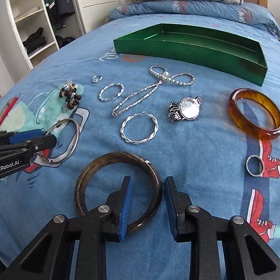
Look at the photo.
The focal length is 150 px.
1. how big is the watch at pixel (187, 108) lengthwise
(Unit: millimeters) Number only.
34
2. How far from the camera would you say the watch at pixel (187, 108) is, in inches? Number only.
5.9
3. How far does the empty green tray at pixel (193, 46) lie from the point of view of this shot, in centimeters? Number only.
19.3
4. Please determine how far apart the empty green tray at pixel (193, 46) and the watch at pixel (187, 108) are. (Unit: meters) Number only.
0.129
